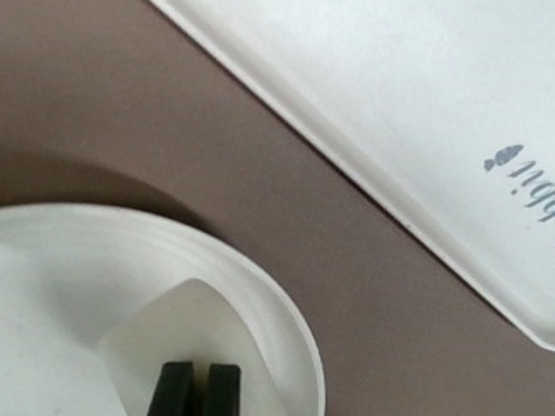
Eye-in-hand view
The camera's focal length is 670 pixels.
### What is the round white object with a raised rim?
A plate or shallow bowl

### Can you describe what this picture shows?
A gripper with black fingers is at a pale, flat item over a round white dish on a brown surface, with a white tray-like object with grey lettering at the upper right.

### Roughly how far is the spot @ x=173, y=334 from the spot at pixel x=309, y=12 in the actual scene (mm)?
105

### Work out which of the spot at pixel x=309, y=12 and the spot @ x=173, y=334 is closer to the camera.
spot @ x=173, y=334

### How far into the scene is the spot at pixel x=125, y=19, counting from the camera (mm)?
193

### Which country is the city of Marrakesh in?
Marrakesh is in Morocco.

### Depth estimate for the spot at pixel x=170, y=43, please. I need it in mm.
201

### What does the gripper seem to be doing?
Holding a pale, flat item over a round dish

